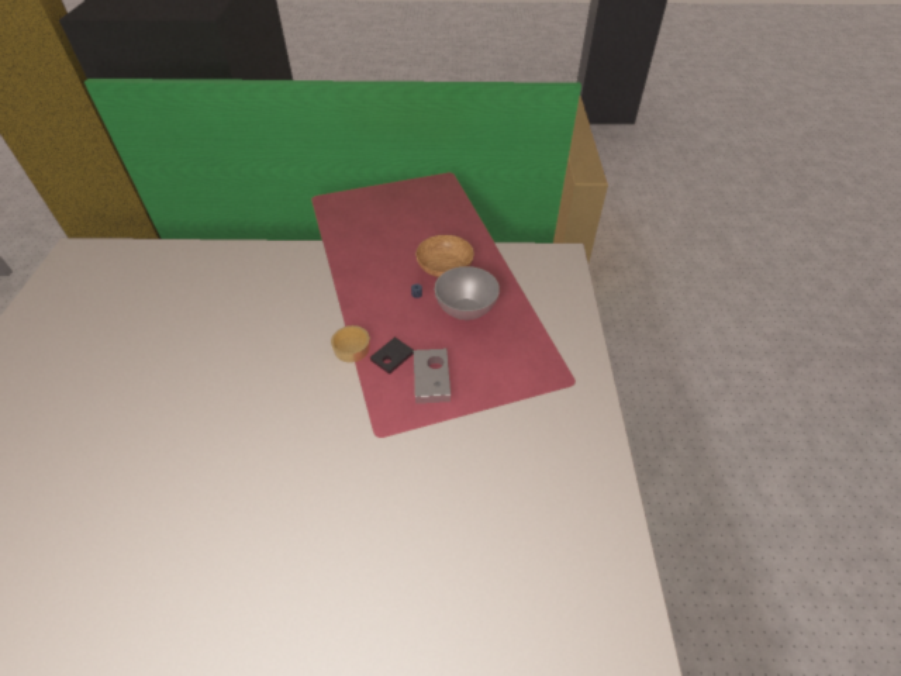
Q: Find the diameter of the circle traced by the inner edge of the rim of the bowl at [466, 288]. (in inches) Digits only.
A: 4.5
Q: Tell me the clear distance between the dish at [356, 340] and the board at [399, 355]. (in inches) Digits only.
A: 0.5
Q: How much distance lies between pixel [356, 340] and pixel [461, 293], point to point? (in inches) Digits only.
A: 8.8
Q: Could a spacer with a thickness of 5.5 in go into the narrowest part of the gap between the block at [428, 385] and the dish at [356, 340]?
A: nope
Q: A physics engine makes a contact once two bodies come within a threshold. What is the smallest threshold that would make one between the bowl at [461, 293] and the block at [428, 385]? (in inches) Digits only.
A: 2.6
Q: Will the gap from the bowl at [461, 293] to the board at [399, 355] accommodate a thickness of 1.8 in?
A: yep
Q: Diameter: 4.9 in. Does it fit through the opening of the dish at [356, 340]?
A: nope
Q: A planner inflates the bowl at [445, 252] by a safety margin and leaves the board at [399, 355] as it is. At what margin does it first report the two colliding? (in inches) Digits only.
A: 6.6
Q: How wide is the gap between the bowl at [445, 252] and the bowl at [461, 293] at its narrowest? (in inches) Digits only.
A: 0.7
